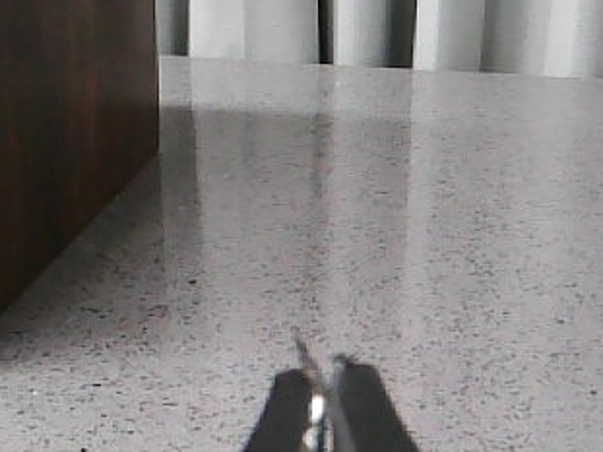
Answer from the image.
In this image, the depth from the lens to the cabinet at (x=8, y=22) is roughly 33.8cm.
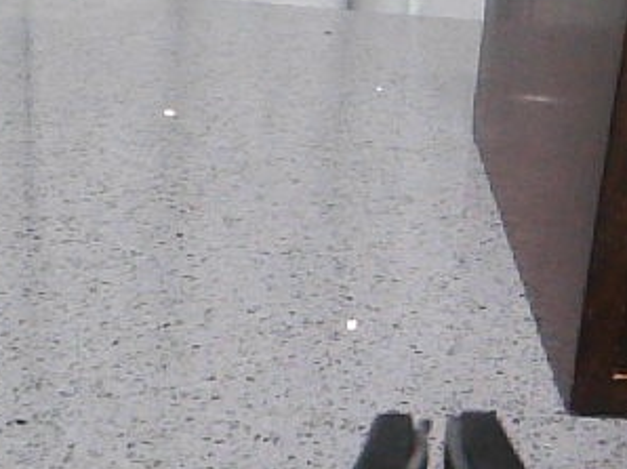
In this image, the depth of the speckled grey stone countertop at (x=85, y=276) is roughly 36.8cm.
